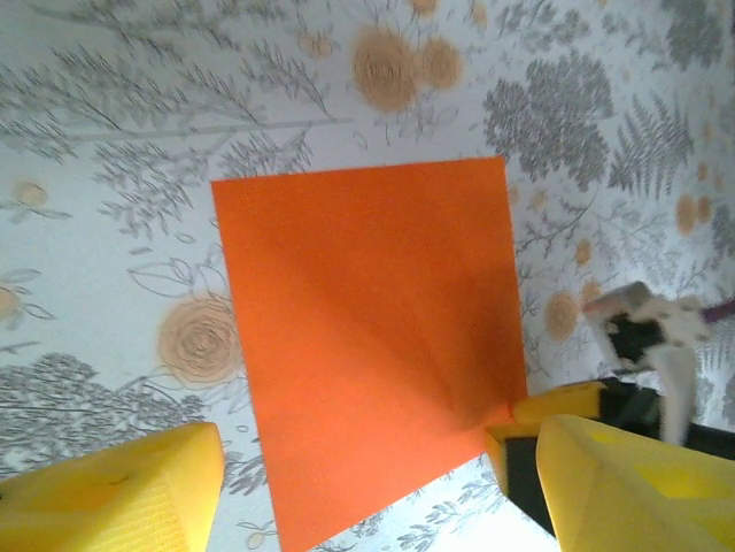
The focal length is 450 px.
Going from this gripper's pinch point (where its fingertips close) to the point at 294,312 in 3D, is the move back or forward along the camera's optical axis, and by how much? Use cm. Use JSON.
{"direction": "forward", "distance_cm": 13.3}

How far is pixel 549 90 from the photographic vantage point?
1.070ft

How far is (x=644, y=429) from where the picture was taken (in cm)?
22.2

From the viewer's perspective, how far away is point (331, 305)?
236mm

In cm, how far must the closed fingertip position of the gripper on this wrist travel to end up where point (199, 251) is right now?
14.2

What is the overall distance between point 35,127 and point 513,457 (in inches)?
10.62

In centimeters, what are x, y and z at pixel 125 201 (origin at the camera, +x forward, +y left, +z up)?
(18.5, 10.3, 3.1)

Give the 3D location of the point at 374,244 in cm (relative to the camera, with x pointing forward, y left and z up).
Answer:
(25.0, -0.2, 1.8)

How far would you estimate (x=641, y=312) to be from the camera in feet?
0.678

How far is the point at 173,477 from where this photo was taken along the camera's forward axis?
0.074 metres

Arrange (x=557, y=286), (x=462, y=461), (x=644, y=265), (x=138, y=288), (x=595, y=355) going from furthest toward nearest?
(x=644, y=265) > (x=595, y=355) > (x=557, y=286) > (x=462, y=461) > (x=138, y=288)

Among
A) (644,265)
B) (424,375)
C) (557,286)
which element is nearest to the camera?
(424,375)

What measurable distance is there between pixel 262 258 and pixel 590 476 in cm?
17.5

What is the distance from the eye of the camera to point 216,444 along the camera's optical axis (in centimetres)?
9.2

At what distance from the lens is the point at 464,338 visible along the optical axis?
0.290 metres

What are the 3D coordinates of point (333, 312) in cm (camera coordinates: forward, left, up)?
(23.7, 2.0, -1.9)

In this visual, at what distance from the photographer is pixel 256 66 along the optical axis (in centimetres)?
21.2

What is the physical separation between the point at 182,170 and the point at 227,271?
0.049 metres

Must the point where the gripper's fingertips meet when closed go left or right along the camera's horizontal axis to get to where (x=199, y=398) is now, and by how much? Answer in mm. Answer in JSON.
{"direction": "left", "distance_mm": 81}

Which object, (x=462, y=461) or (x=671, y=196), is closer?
(x=462, y=461)

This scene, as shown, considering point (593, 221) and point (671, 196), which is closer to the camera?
point (593, 221)

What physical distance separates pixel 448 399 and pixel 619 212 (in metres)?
0.232

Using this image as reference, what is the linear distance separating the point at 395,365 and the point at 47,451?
16.7cm

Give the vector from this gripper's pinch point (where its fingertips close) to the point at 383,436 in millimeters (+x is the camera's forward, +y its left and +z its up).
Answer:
(165, -5, -58)

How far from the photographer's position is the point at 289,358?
0.742 ft

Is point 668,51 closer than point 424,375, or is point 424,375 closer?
point 424,375

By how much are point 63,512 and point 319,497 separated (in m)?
0.197
